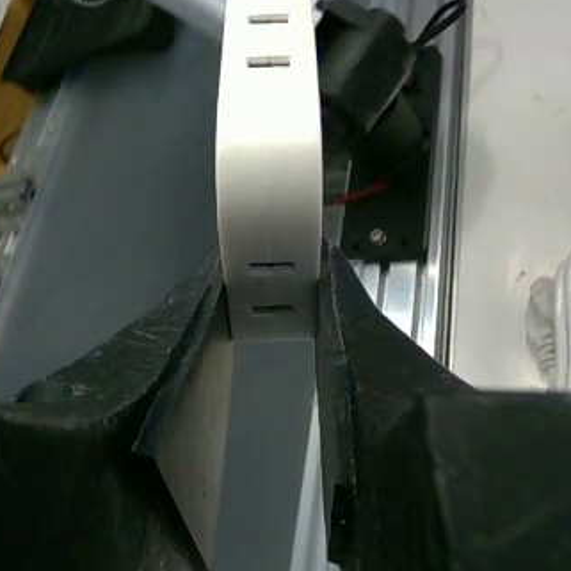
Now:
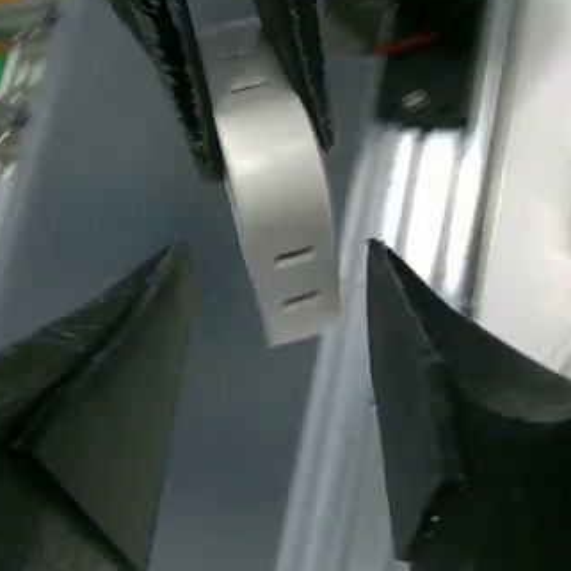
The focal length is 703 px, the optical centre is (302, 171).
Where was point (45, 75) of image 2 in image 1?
[18, 246]
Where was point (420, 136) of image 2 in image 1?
[381, 269]
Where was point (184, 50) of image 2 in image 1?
moved
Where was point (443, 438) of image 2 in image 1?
on the gripper
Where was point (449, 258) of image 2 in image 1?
hidden
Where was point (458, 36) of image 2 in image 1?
[409, 183]
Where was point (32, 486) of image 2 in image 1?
on the gripper
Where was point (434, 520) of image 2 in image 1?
on the gripper
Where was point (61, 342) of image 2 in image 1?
on the gripper
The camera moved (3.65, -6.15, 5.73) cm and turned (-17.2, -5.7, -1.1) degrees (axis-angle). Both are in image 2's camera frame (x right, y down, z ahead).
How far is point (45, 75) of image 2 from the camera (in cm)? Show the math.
Match in image 1: (18, 246)
Lens distortion: small
Corrected for the turn = (18, 246) rotated by (17.2, 5.7, 1.1) degrees = (94, 29)
Shift in x = 94 - 45 = 49 px
Pixels from centre = 94 - 302 = -208 px
Depth = (focal length * move right - pixels from centre * move ahead) / shift = (703 * 3.65 - (-208) * 5.73) / 49 = (2565.95 - (-1191.84)) / 49 = 3757.79 / 49 = 76.7 cm
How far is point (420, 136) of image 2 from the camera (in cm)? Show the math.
Match in image 1: (381, 269)
Lens distortion: small
Corrected for the turn = (381, 269) rotated by (17.2, 5.7, 1.1) degrees = (454, 58)
Shift in y = 58 - 136 = -78 px
Pixels from centre = 58 - 171 = -113 px
Depth = (focal length * move down - pixels from centre * move ahead) / shift = (703 * (-6.15) - (-113) * 5.73) / (-78) = (-4323.45 - (-647.49)) / (-78) = -3675.96 / (-78) = 47.1 cm
